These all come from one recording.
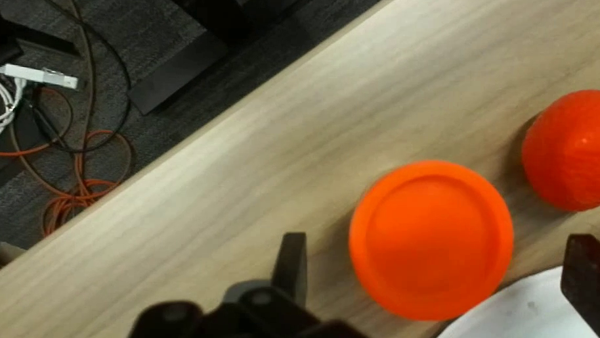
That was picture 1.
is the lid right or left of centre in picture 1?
right
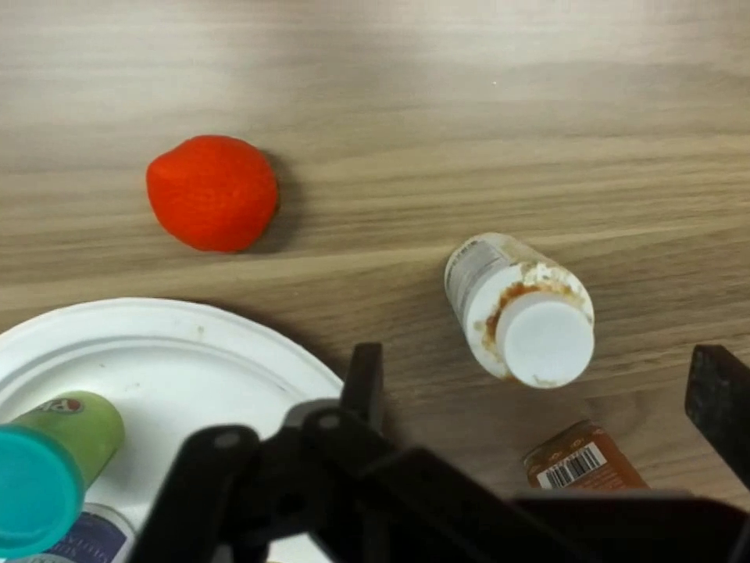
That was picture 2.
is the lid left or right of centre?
right
